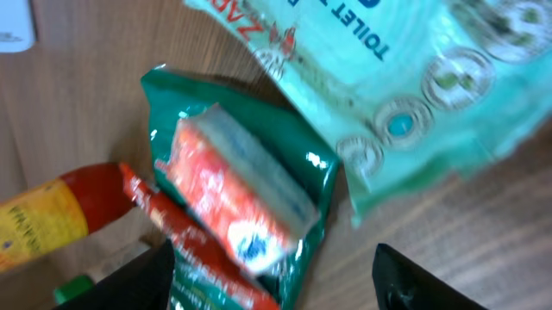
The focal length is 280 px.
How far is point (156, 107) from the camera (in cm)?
17.4
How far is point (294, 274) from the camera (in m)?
0.159
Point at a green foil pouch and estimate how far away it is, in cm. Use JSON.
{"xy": [181, 96], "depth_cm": 15.5}
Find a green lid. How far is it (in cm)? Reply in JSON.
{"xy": [81, 283], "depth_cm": 24.6}
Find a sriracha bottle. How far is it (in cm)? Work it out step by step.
Pixel: (56, 213)
Endpoints: (43, 184), (69, 242)
Apparent size = √((69 − 43)² + (242 − 184)²) = 64 px
Real size ≈ 5.3 cm
Depth = focal length × real size ÷ apparent size = 280 × 5.3 ÷ 64 = 23.2 cm
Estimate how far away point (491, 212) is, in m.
0.100
